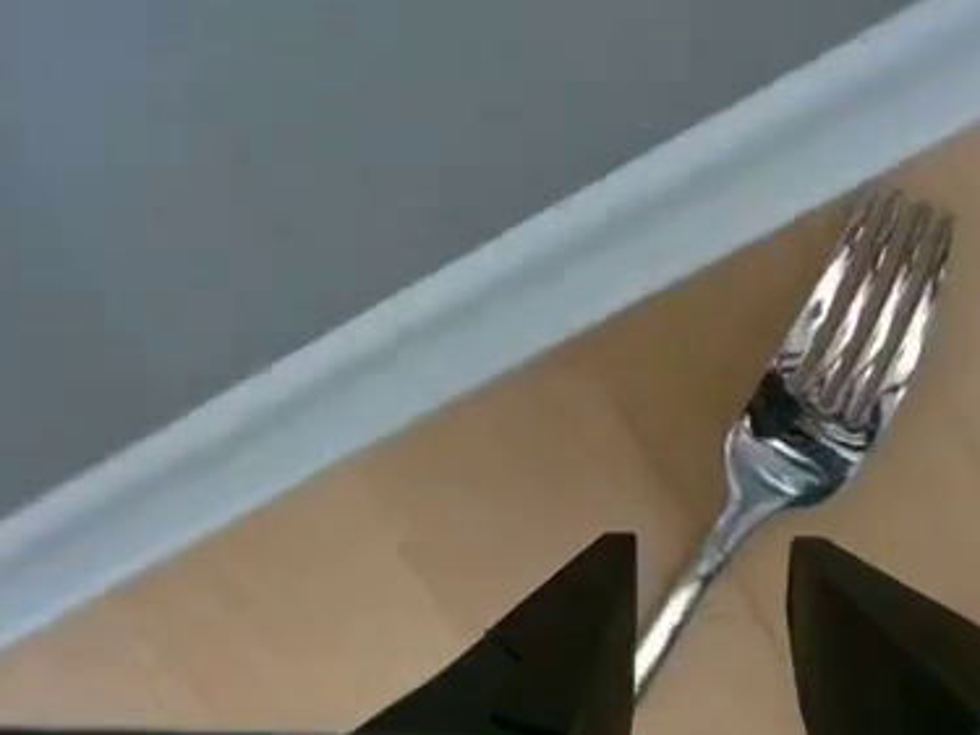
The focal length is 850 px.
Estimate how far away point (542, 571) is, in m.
0.148
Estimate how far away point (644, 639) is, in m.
0.149
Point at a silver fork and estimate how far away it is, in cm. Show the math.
Pixel: (842, 349)
Edge pixels: (736, 423), (843, 484)
Size in pixels = √((843 - 736)² + (484 - 423)²) = 123 px
Real size ≈ 2.0 cm
Depth = focal length × real size / size in pixels = 850 × 2.0 / 123 = 13.8 cm
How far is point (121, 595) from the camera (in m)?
0.153
